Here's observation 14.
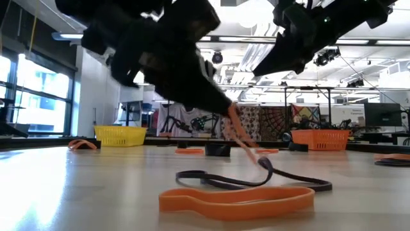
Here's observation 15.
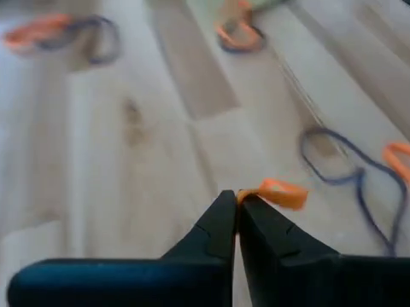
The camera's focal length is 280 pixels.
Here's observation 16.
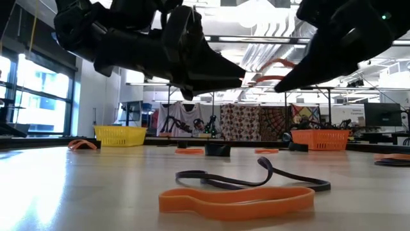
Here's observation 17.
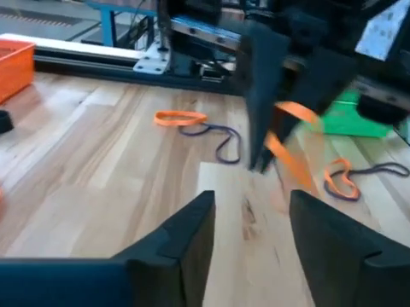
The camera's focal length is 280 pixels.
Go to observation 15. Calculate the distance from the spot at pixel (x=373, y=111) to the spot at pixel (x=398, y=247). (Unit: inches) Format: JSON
{"estimate_in": 3.7}
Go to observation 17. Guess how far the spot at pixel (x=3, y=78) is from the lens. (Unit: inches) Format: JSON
{"estimate_in": 15.0}
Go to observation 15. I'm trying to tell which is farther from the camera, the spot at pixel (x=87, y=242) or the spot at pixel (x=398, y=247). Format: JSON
{"estimate": "spot at pixel (x=87, y=242)"}
